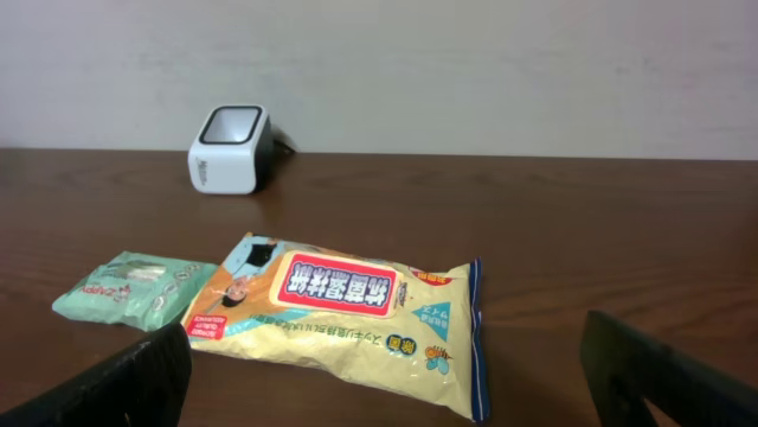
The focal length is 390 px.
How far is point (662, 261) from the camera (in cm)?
36.3
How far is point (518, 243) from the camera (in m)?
0.393
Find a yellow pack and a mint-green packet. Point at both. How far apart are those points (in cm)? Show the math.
Yellow pack: at (309, 306), depth: about 26.9 cm
Mint-green packet: at (137, 291), depth: about 30.4 cm
Difference in the image plane: about 14.3 cm
Depth difference = 30.4 - 26.9 = 3.5 cm
Straight-line distance = sqrt(difference in the image plane^2 + depth difference^2) = sqrt(14.3^2 + 3.5^2) = 14.7 cm
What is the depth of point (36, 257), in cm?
39.8
